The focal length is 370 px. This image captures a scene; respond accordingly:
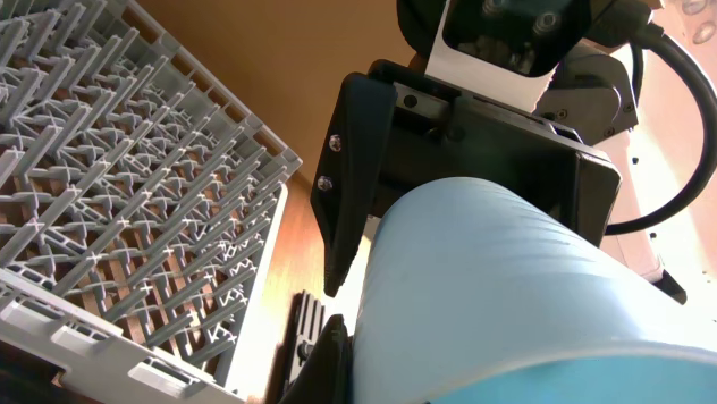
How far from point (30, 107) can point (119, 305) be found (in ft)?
0.892

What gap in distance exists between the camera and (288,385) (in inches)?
19.83

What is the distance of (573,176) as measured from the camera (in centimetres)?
14.0

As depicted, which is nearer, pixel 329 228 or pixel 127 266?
pixel 329 228

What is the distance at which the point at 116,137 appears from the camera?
0.517 metres

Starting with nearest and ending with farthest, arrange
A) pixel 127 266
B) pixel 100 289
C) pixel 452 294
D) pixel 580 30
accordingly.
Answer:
1. pixel 452 294
2. pixel 580 30
3. pixel 100 289
4. pixel 127 266

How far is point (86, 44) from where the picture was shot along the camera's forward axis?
22.34 inches

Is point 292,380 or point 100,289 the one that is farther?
point 292,380

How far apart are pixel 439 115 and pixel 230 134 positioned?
1.980 ft

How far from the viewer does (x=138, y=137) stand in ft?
1.784

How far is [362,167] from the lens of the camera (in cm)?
12.1

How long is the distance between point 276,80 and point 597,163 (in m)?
0.708

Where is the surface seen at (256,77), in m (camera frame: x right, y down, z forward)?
(-0.208, -0.254, 0.752)

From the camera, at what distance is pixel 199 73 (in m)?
0.650

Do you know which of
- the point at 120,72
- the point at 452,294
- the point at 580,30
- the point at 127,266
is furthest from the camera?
the point at 120,72

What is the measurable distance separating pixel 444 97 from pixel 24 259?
43.3 cm

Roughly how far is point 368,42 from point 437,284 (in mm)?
710

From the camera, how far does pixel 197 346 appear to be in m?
0.460

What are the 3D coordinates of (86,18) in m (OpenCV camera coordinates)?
(-0.414, -0.279, 0.555)

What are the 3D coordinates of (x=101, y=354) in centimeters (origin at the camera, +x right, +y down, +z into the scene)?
(-22.5, 13.4, 31.9)

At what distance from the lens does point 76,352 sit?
0.315 m

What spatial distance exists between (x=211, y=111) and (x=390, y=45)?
0.358 metres

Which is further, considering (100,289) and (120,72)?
(120,72)
